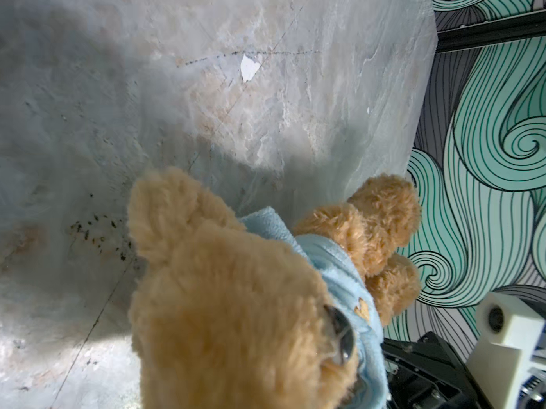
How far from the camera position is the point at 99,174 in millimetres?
113

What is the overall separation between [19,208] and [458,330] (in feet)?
2.630

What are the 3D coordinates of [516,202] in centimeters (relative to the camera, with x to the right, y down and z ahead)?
(48.9, 0.0, 62.8)

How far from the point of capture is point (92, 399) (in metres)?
0.123

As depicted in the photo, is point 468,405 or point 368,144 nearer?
point 468,405

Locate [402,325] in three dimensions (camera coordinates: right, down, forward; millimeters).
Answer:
(315, 286, 700)

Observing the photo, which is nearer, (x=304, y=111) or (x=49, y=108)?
(x=49, y=108)

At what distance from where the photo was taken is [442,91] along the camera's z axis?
712 mm

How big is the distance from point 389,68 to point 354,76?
0.422ft

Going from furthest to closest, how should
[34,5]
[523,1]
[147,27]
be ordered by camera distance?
1. [523,1]
2. [147,27]
3. [34,5]

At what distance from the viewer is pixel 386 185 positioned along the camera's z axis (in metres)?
0.225

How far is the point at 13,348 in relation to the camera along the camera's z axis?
0.304 ft

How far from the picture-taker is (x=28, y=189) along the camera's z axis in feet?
0.301

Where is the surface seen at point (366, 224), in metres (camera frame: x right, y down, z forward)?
(0.060, 0.013, 0.189)

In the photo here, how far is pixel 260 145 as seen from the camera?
8.24 inches

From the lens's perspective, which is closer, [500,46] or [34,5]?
[34,5]

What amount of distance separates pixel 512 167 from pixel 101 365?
78.7 centimetres

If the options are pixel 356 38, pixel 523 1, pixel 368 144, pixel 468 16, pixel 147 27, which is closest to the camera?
pixel 147 27

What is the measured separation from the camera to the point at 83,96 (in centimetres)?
10.4

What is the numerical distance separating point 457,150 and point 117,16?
0.749m

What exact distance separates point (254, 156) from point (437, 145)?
646 mm

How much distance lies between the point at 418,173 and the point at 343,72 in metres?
0.499

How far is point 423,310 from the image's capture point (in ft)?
2.242
